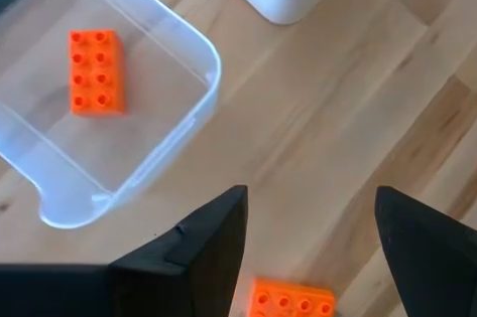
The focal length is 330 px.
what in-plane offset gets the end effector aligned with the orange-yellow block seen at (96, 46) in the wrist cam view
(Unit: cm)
Left: 15.3 cm, then up: 4.3 cm
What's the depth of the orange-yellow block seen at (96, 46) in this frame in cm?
Approximately 24.1 cm
